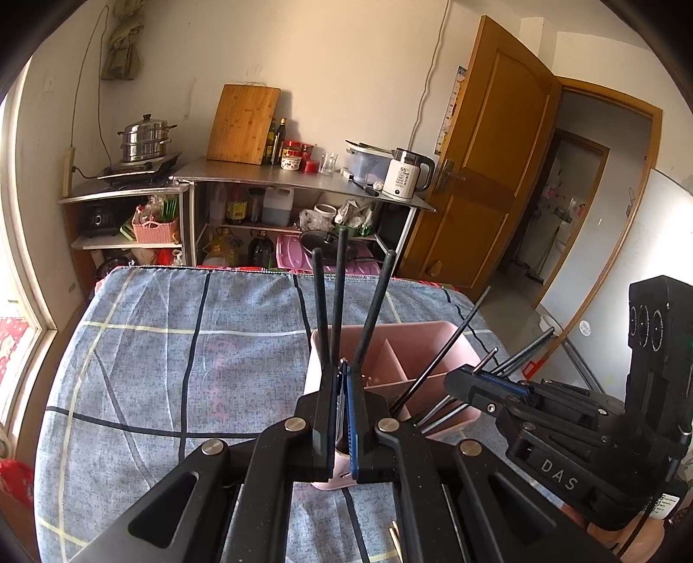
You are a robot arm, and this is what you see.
Which of these two is further from the camera: point (x=301, y=127), point (x=536, y=273)? -> point (x=536, y=273)
In this image, is point (x=487, y=233) over 330 cm away from the camera? -> no
Give the depth of point (x=291, y=255) relative to the camera. Answer in cm. Number only. -> 132
Give me the direct distance from point (x=487, y=233) to point (x=293, y=355). Answer in cm. Number only. -> 164
